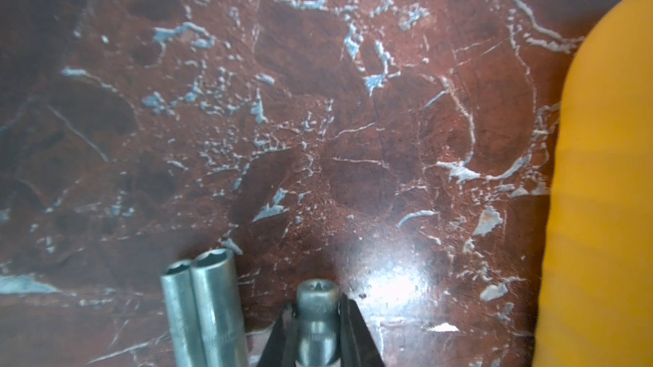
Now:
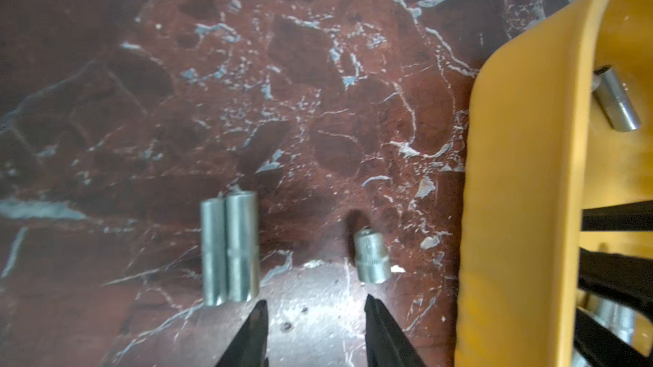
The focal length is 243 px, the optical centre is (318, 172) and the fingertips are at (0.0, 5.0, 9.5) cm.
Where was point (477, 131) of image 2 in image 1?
[569, 137]
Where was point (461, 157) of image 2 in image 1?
[544, 175]
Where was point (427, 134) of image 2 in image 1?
[492, 146]
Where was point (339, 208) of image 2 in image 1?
[367, 257]
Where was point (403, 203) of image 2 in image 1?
[457, 244]
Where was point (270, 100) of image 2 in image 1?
[264, 123]
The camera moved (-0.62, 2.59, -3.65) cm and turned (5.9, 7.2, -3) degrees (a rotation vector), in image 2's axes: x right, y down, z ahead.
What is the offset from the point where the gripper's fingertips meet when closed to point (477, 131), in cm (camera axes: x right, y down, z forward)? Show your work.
Same point in image 1: (569, 137)
Lens distortion: small
Without the rotation = (569, 137) rotated by (-5.9, -7.2, 3) degrees = (512, 176)
Shift in y = 176 - 131 = 45 px
Pixels from centre = 176 - 172 = 4 px
Depth = (focal length * move down - pixels from centre * move ahead) / shift = (243 * 2.59 - 4 * (-3.65)) / 45 = (629.37 - (-14.6)) / 45 = 643.97 / 45 = 14.3 cm
Right of the camera: about 9.4 cm
Down from the camera: about -2.2 cm
Offset = (right, down, depth) - fingertips = (9.4, -2.2, 14.3) - (0.0, 5.0, 9.5) = (9.4, -7.2, 4.8) cm
Is that point where the fingertips would close? no
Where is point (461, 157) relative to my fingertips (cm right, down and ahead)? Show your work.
Same point in image 1: (544, 175)
Lens distortion: small
Without the rotation = (544, 175) rotated by (-5.9, -7.2, 3) degrees = (493, 209)
Shift in y = 209 - 157 = 52 px
Pixels from centre = 209 - 172 = 37 px
Depth = (focal length * move down - pixels from centre * move ahead) / shift = (243 * 2.59 - 37 * (-3.65)) / 52 = (629.37 - (-135.05)) / 52 = 764.42 / 52 = 14.7 cm
Right of the camera = (x - centre x) * depth / focal length = (461 - 318) * 14.7 / 243 = 8.7 cm
Down from the camera = (y - centre y) * depth / focal length = (157 - 172) * 14.7 / 243 = -0.9 cm
Offset = (right, down, depth) - fingertips = (8.7, -0.9, 14.7) - (0.0, 5.0, 9.5) = (8.7, -5.9, 5.2) cm
Is that point where the fingertips would close? no
